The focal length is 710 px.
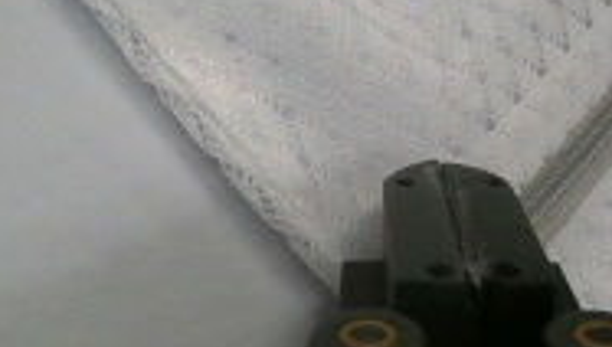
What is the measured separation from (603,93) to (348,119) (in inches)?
2.27

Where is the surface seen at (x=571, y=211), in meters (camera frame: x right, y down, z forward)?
(0.047, 0.007, 0.123)

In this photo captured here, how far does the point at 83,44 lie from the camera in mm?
103

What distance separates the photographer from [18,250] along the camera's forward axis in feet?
0.300

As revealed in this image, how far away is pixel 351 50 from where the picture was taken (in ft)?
0.382

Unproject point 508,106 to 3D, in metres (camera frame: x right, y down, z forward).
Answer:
(0.037, -0.012, 0.127)

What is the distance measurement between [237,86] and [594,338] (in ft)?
0.205

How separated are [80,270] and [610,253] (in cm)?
8.9

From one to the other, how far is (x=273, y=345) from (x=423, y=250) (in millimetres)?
30

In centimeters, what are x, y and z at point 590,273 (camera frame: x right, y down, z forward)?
(4.8, 1.7, 11.4)

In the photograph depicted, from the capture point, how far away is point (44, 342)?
89mm

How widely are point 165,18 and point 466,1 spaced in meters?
0.056

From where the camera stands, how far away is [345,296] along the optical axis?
0.086m

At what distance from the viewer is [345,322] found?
73 millimetres

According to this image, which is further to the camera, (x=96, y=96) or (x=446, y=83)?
(x=446, y=83)

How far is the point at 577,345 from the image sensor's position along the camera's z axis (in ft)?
0.215

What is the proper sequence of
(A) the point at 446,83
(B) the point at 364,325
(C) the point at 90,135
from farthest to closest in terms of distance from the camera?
(A) the point at 446,83 > (C) the point at 90,135 > (B) the point at 364,325

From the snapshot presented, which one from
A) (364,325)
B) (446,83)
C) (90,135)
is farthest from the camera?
(446,83)

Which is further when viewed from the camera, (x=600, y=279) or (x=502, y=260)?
(x=600, y=279)

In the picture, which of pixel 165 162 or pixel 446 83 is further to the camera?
pixel 446 83

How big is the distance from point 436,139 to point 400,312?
50 millimetres

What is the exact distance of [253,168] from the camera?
0.105 meters

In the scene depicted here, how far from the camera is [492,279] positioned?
0.247 feet
